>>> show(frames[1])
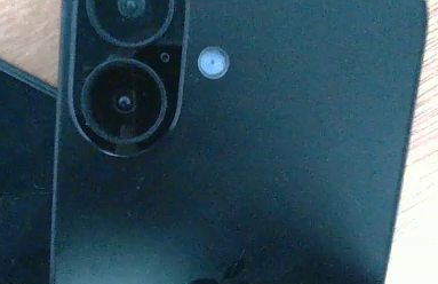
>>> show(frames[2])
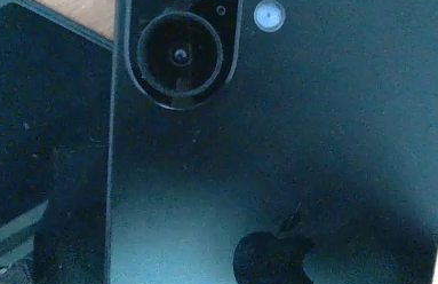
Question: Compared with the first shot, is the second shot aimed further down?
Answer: yes

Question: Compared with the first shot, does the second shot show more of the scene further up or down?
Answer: down

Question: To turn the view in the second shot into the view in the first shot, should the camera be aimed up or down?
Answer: up

